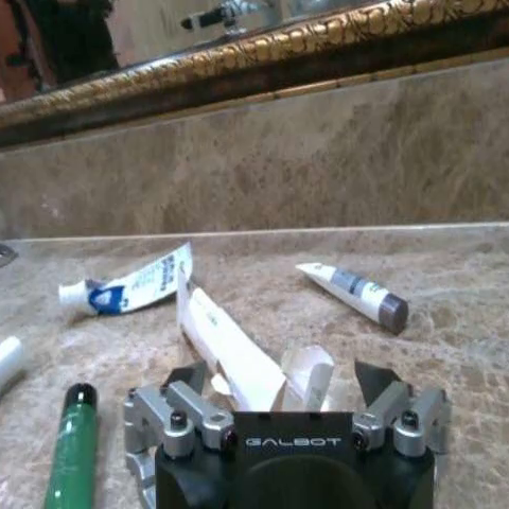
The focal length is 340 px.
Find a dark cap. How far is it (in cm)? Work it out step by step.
Position in the image: (393, 313)
Endpoints: (380, 307), (406, 320)
Size in pixels = √((406 - 380)² + (320 - 307)²) = 29 px
Real size ≈ 2.3 cm
Depth = focal length · real size / size in pixels = 340 · 2.3 / 29 = 27.0 cm
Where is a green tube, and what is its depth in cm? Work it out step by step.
Position in the image: (76, 445)
Endpoints: (55, 444), (96, 450)
Size in pixels = √((96 - 55)² + (450 - 444)²) = 41 px
Real size ≈ 2.7 cm
Depth = focal length · real size / size in pixels = 340 · 2.7 / 41 = 22.4 cm
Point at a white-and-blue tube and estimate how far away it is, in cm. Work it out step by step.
Position in the image: (127, 286)
Endpoints: (70, 307), (192, 266)
Size in pixels = √((192 - 70)² + (307 - 266)²) = 129 px
Real size ≈ 13.9 cm
Depth = focal length · real size / size in pixels = 340 · 13.9 / 129 = 36.6 cm
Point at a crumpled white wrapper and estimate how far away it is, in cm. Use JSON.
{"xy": [239, 355], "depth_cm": 24.5}
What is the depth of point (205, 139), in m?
0.445
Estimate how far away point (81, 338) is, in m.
0.366
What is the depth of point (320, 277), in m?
0.331
